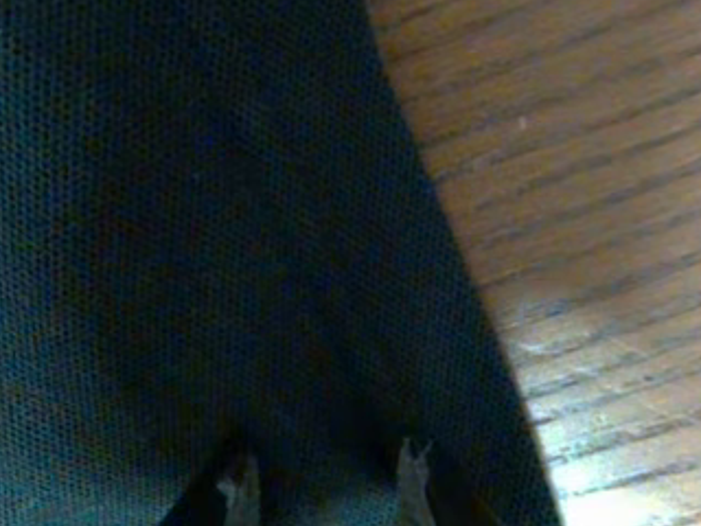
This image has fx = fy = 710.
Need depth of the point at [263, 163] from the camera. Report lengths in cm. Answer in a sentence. In this image, the depth of the point at [263, 163] is roughly 8.7 centimetres.
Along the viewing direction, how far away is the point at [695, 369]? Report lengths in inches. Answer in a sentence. Measured from the camera, the point at [695, 369] is 3.8 inches away.
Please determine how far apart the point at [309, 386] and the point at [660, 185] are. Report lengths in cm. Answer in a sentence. The point at [660, 185] lies at a distance from the point at [309, 386] of about 5.2 centimetres.
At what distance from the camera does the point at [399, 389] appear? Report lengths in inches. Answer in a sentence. In this image, the depth of the point at [399, 389] is roughly 3.7 inches.
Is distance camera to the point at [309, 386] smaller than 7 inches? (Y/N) Y
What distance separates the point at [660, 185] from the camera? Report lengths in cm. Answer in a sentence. From the lens, the point at [660, 185] is about 9.1 centimetres away.
